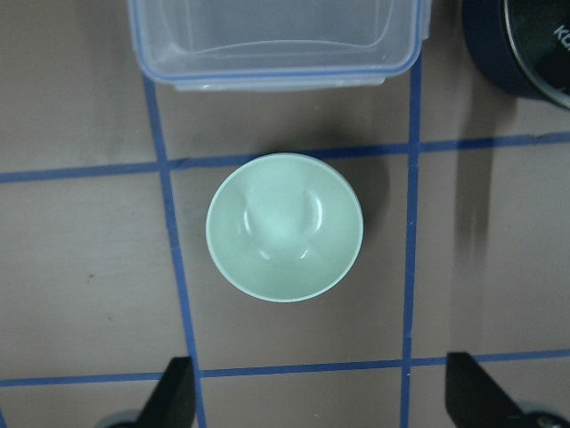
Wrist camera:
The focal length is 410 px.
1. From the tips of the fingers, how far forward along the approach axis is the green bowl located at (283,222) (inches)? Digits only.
10.0
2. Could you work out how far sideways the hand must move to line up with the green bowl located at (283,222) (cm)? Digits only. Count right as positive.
-1.6
